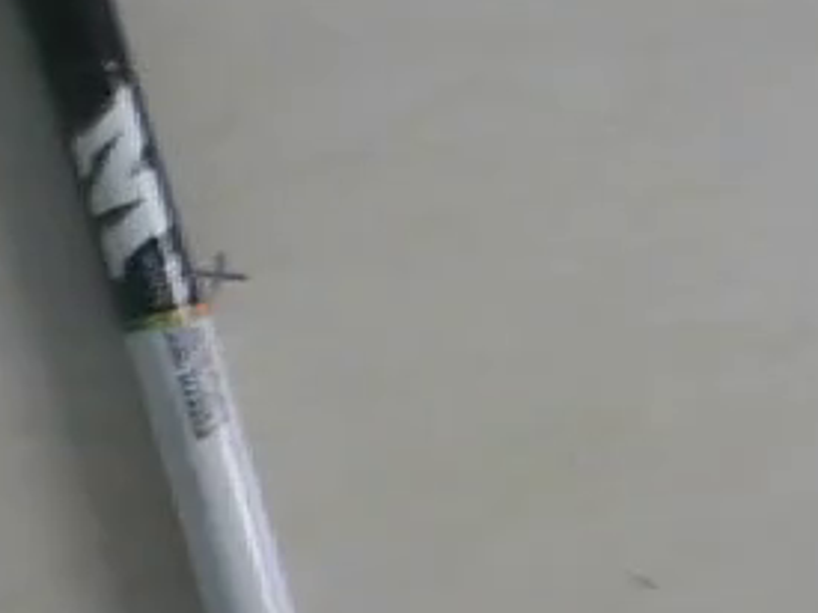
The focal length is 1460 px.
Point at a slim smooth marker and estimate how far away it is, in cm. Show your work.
Location: (236, 528)
Endpoints: (113, 291), (195, 265)
Size in pixels = √((195 − 113)² + (291 − 265)²) = 86 px
Physical size ≈ 1.4 cm
Depth = focal length × physical size ÷ size in pixels = 1460 × 1.4 ÷ 86 = 23.8 cm
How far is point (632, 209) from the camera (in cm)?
29.5
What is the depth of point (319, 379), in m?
0.28
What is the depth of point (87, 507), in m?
0.27
